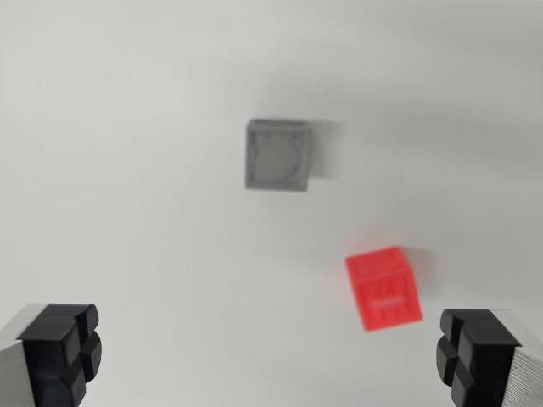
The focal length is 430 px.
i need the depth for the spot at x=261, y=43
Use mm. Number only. 382
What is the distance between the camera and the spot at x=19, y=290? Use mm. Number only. 453
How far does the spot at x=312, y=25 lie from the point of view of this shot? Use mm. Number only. 377
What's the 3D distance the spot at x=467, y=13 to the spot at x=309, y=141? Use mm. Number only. 177
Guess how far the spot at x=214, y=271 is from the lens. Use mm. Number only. 443
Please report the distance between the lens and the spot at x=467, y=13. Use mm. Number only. 372
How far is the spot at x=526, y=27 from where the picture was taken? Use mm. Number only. 375
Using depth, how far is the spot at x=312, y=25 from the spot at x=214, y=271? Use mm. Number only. 255
